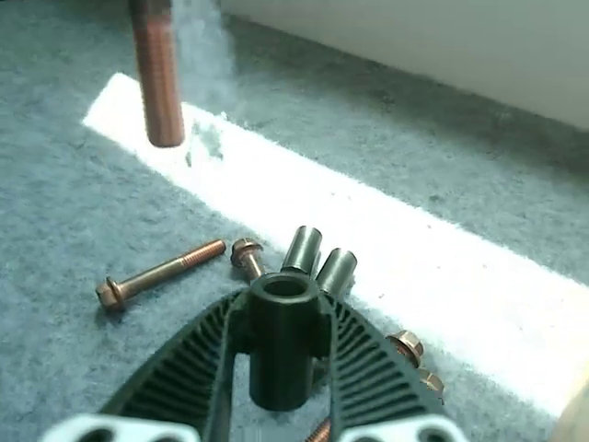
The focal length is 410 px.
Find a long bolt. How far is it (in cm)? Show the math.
Position in the image: (161, 271)
Endpoints: (99, 299), (206, 262)
Size in the image = √((206 − 99)² + (299 − 262)²) = 113 px
Physical size ≈ 6.1 cm
Distance = focal length × physical size ÷ size in the image = 410 × 6.1 ÷ 113 = 22.1 cm
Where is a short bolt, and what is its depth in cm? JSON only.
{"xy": [247, 253], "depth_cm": 24.3}
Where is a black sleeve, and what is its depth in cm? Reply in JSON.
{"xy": [281, 354], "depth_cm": 11.4}
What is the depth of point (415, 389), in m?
0.084
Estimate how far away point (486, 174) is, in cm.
32.7
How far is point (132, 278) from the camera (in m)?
0.229
